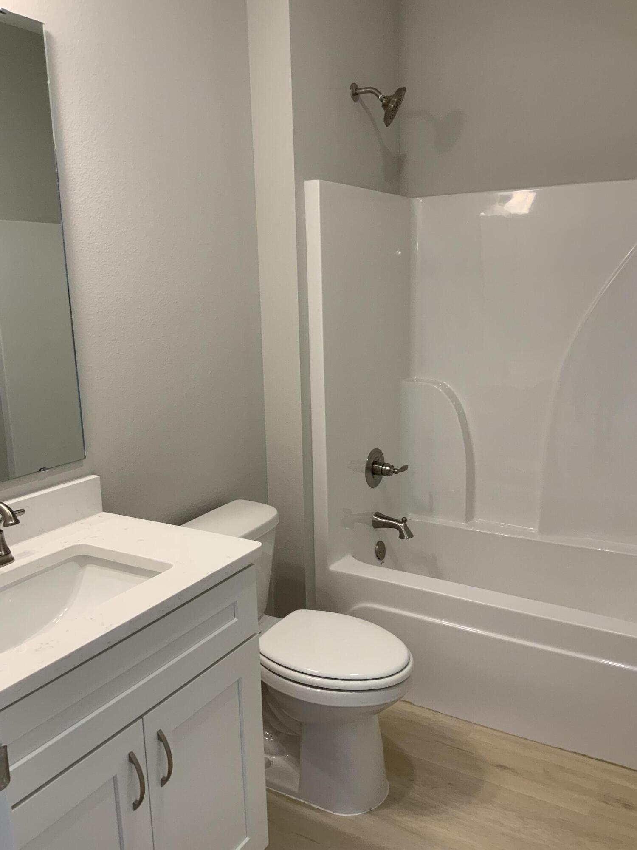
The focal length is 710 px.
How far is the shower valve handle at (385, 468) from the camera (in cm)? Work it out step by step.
Endpoints: (368, 485), (407, 464)
Real span ≈ 17.8 cm
Span in pixels = √((407 - 368)² + (485 - 464)²) = 44 px
Distance = focal length × real span / span in pixels = 710 × 17.8 / 44 = 287.2 cm
